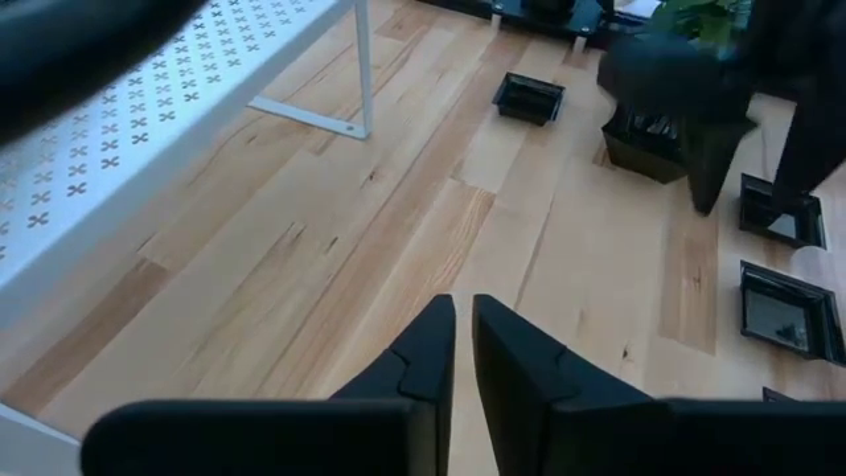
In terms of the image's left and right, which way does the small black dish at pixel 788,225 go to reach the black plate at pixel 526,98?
left
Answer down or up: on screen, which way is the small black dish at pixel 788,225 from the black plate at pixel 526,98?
down
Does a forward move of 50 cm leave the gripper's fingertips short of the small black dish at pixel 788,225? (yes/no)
no
